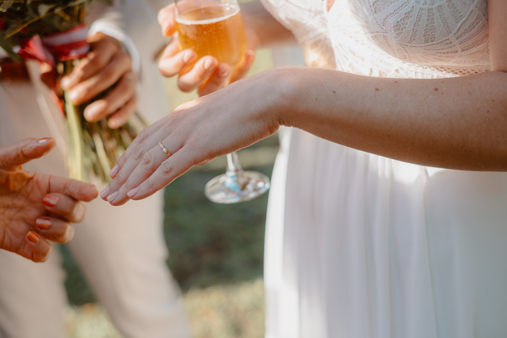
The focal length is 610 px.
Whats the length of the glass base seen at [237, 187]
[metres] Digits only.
0.068

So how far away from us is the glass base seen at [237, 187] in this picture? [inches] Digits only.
25.1

